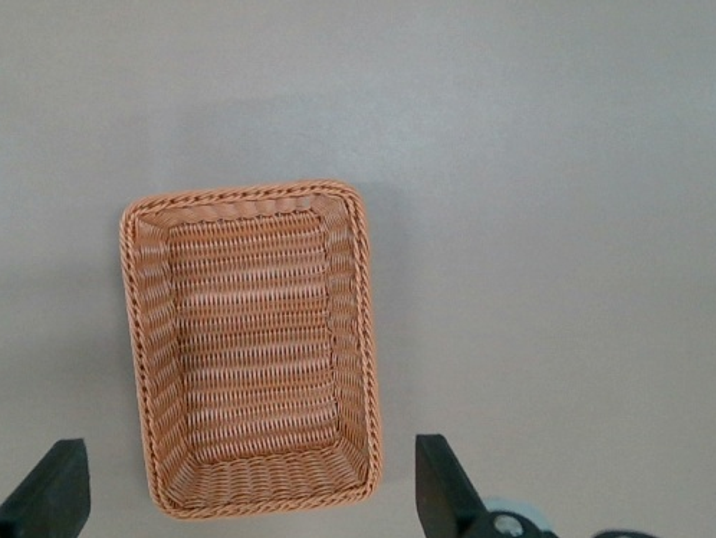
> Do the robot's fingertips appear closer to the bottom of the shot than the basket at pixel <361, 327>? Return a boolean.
True.
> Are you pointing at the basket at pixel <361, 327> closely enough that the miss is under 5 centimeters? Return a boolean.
False
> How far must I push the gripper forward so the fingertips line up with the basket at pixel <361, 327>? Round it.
Still 39 centimeters.
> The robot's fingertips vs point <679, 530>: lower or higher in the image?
In the image, the robot's fingertips appear higher than point <679, 530>.
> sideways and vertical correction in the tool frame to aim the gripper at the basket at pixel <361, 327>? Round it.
It's 9 centimeters to the right and 7 centimeters down in the gripper's frame.
